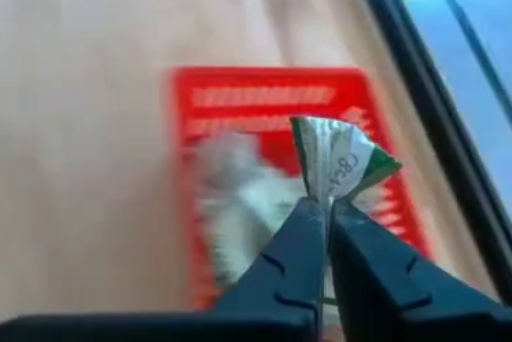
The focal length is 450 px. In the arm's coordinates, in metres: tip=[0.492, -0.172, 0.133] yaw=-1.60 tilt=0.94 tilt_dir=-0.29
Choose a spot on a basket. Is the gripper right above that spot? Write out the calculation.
Basket: pixel (268, 98)
Going straight down, the gripper lands at: (215, 309)
Error right in the picture ≈ 0.012 m
Error up in the picture ≈ 0.105 m
Picture right, in the arm's axes = (cos(yaw), sin(yaw)) = (cos(-1.60), sin(-1.60)) = (-0.029, -1.000)
Picture up, in the arm's axes = (-sin(yaw), cos(yaw)) = (1.000, -0.029)
Move = error right * picture right + error up * picture up = 0.012 * (-0.029, -1.000) + 0.105 * (1.000, -0.029) = (0.105, -0.015) m
New position = tip + move = (0.492, -0.172) + (0.105, -0.015) = (0.597, -0.187) m
Distance to move = sqrt(0.105^2 + (-0.015)^2) = 0.106 m
Lined up (within 0.02 m)? 0.106 >= 0.02, so no
